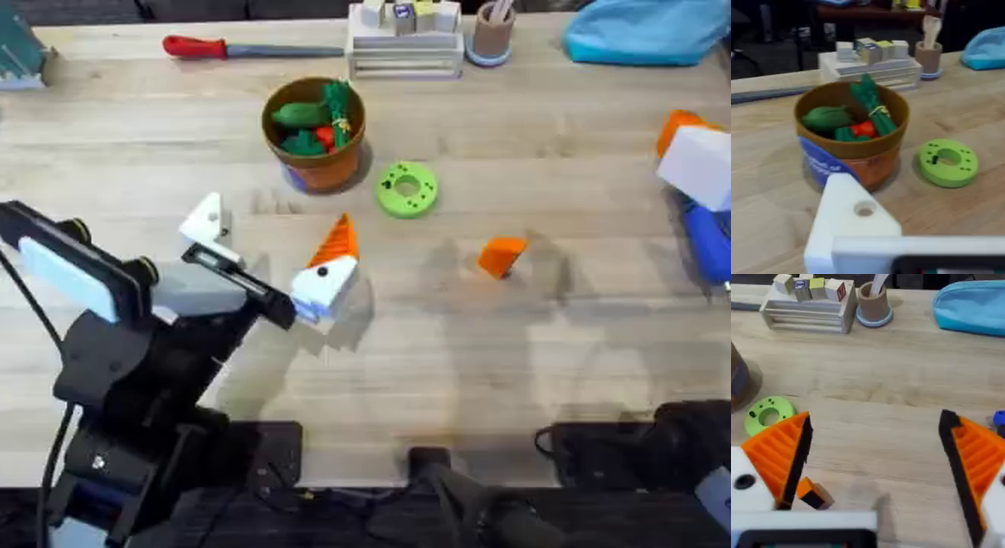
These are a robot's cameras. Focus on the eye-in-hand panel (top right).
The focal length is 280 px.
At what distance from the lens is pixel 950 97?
0.57 m

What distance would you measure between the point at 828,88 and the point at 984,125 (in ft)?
0.96

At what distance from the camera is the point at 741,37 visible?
309.5 centimetres

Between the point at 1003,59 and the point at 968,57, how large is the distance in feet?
0.31

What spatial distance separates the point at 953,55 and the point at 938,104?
27.7cm

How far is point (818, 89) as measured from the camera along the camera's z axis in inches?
14.81

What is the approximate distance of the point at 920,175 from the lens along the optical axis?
390 mm

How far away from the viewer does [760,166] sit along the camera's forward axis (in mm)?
394

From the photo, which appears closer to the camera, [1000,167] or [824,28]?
[1000,167]

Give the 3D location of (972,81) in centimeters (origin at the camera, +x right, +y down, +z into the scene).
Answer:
(24.8, -13.1, 63.6)

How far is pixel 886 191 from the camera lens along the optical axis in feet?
1.20

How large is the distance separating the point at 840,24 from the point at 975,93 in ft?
3.57

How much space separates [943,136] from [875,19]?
119.5 cm

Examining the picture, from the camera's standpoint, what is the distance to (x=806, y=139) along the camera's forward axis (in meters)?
0.31

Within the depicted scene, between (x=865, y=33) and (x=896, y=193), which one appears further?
(x=865, y=33)

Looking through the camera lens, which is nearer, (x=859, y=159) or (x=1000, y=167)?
(x=859, y=159)

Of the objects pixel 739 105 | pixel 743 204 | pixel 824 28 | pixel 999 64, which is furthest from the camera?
pixel 824 28

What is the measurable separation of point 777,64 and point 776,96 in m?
2.27

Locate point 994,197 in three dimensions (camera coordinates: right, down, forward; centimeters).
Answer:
(17.3, 8.3, 36.1)

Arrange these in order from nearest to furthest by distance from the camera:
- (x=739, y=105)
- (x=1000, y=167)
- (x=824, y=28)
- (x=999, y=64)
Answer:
(x=1000, y=167) → (x=739, y=105) → (x=999, y=64) → (x=824, y=28)

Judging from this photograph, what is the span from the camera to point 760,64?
8.607ft

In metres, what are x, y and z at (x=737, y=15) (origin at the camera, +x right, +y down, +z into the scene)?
(-0.966, -0.907, 2.206)

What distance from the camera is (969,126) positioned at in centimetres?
48.9
